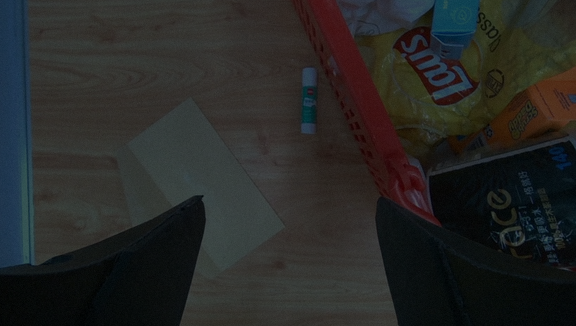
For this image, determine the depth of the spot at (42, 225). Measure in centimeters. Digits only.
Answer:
42.6
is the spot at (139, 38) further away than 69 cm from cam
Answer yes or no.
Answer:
no
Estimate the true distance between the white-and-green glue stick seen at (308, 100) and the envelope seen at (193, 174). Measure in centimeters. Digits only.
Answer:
18.5
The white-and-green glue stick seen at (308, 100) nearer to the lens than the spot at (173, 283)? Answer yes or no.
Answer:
no
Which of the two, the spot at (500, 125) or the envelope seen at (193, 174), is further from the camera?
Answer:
envelope seen at (193, 174)
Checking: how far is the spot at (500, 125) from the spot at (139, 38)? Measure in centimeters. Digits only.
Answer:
44.1
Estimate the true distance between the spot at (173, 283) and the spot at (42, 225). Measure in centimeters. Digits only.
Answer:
44.2
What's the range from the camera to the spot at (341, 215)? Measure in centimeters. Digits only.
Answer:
41.3
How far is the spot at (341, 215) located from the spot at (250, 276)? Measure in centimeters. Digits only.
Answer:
15.3
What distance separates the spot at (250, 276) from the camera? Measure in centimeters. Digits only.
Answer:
42.0
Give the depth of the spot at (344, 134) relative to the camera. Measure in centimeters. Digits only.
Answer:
40.8
